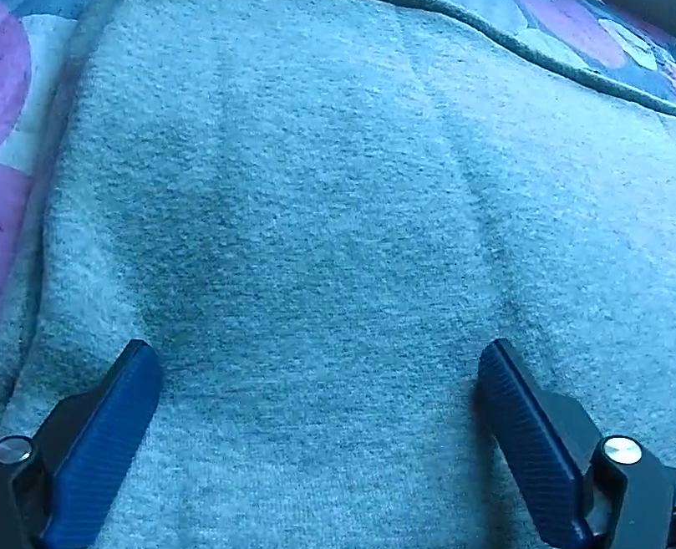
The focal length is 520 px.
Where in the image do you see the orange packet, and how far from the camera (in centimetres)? No orange packet in view.
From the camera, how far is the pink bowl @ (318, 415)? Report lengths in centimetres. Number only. Pink bowl not found.
